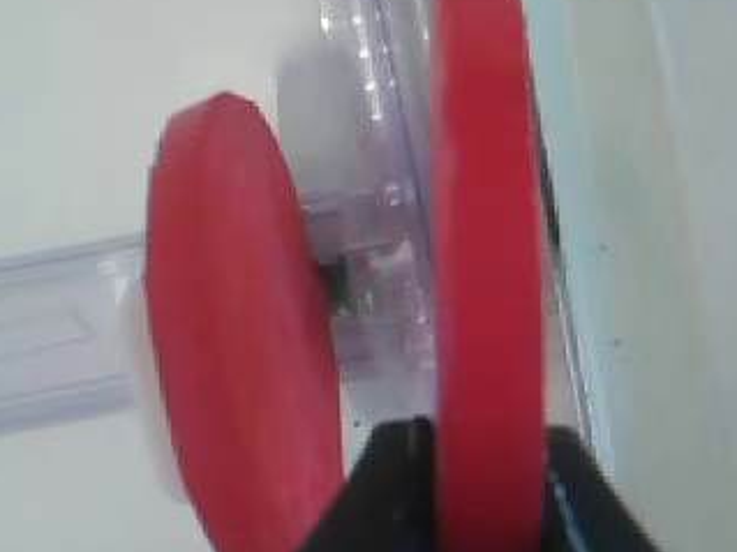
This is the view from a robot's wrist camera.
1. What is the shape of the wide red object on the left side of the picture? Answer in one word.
Oval
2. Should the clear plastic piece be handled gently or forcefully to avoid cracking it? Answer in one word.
Gently
3. Checking: how far is the point near (x=486, y=262) from my camera right now in centimetres?
10
4. Looking at this photo, what's the depth of pixel (x=587, y=423) in centimetres?
23
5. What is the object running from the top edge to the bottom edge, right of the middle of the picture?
It is a long, straight red strip.
